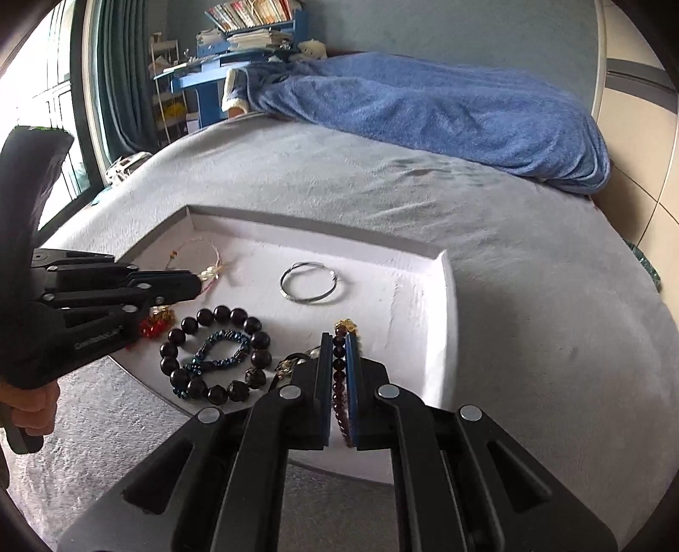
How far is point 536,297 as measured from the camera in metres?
0.232

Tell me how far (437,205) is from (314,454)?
36.1cm

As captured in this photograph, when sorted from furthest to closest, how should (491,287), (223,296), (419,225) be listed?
1. (419,225)
2. (491,287)
3. (223,296)

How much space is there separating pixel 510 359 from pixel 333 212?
266 mm

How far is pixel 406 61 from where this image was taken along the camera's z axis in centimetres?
73.3

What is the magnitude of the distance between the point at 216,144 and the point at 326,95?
1.362ft

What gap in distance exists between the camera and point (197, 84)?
3.483 feet

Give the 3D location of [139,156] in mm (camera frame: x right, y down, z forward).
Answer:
(-1268, -789, 1183)

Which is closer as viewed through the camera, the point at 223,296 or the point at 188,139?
the point at 223,296

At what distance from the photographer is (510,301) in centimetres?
22.6

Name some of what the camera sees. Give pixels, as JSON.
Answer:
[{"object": "silver ring", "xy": [310, 289]}, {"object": "large dark bead bracelet", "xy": [212, 357]}, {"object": "dark red bead chain", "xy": [338, 365]}]

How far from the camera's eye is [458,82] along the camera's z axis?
0.657m

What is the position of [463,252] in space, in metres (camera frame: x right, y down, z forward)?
(0.151, -0.031, 0.285)

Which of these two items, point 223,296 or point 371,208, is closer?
point 223,296

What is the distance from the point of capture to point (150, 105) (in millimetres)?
1256

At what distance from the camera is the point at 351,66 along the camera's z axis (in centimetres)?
81.9

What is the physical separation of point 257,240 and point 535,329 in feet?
0.996

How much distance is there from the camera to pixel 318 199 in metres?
0.358
